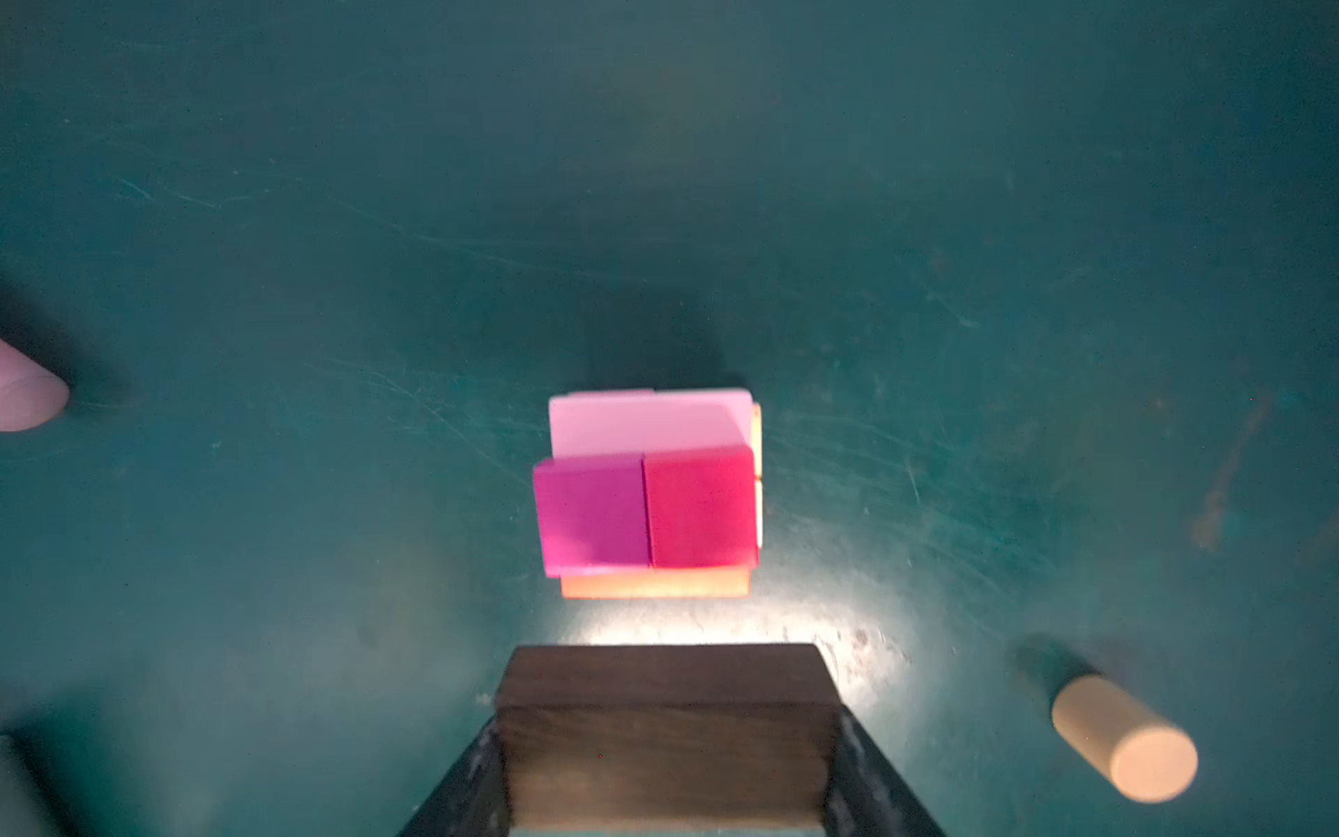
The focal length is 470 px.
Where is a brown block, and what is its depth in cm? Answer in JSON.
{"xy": [648, 736], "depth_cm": 8.2}
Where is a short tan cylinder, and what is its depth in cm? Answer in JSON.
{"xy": [1146, 757], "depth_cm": 16.8}
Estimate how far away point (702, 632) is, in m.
0.199
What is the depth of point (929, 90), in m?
0.159
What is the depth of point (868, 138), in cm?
16.3
